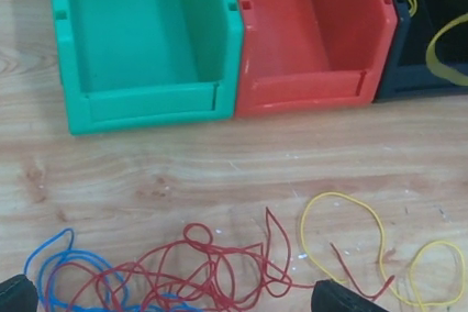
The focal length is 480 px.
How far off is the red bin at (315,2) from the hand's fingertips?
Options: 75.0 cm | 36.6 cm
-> 36.6 cm
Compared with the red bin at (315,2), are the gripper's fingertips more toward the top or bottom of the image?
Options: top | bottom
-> bottom
